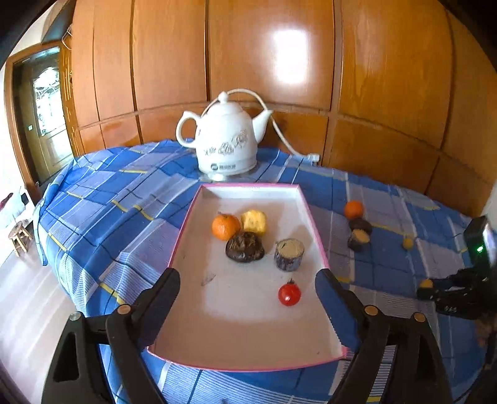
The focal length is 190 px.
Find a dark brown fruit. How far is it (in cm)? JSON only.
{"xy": [244, 247], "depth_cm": 23.8}
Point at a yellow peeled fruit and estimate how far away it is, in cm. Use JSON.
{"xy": [254, 220], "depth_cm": 28.0}
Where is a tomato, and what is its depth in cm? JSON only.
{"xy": [289, 293], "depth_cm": 19.0}
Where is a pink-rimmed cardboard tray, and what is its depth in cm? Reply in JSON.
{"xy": [228, 321], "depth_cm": 18.6}
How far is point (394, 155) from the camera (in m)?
0.421
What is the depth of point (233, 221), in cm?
27.1
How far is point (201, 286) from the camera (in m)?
0.221
